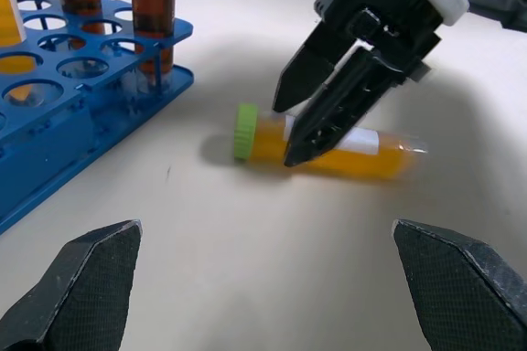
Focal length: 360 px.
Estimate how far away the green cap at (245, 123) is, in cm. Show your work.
Physical span ≈ 3.2 cm
Edges: (240, 158), (249, 104)
Span in pixels = √((249 − 240)² + (158 − 104)²) = 55 px
Distance = focal length × physical span ÷ span in pixels = 360 × 3.2 ÷ 55 = 20.9 cm
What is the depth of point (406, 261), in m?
0.093
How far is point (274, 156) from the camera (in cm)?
21.9
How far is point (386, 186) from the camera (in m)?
0.224
